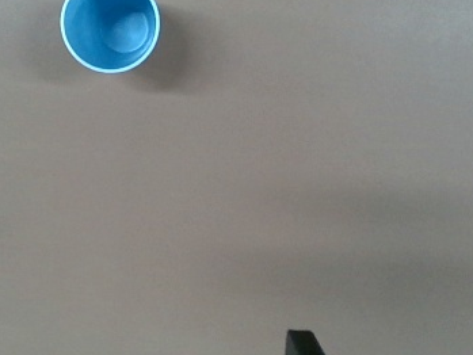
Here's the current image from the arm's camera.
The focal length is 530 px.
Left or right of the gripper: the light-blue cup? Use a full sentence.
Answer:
The light-blue cup lies to the gripper's left.
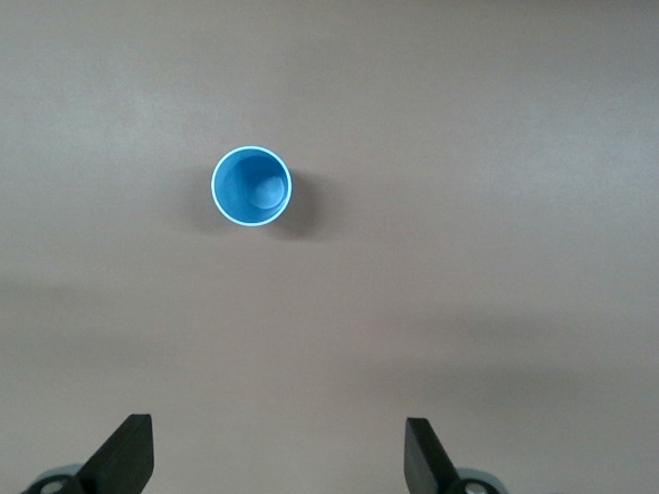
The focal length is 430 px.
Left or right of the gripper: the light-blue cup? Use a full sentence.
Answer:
The light-blue cup lies to the gripper's left.
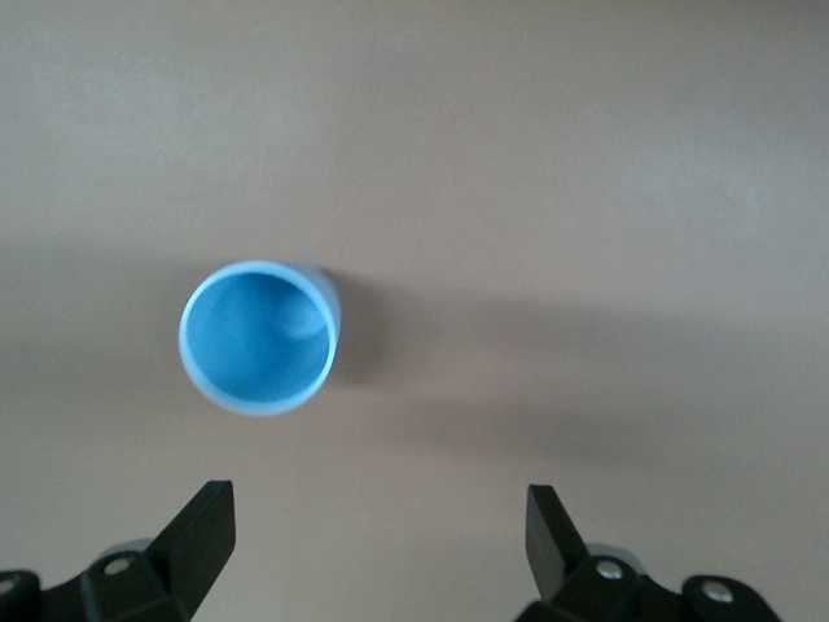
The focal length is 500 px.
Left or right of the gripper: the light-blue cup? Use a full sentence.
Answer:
The light-blue cup lies to the gripper's left.
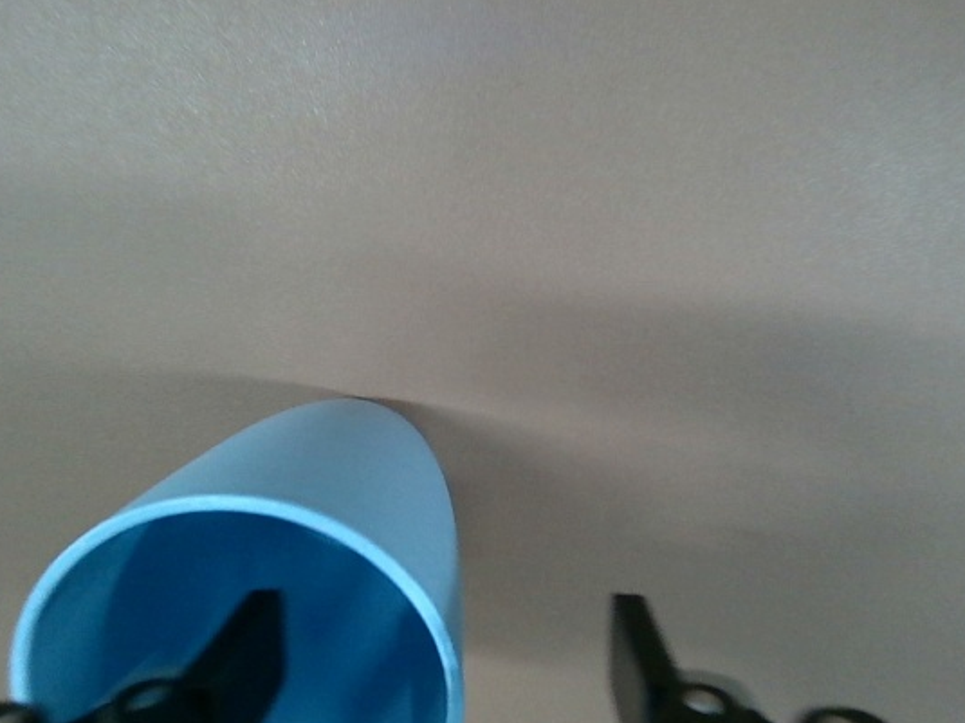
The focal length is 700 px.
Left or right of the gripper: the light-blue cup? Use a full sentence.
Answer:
The light-blue cup lies to the gripper's left.
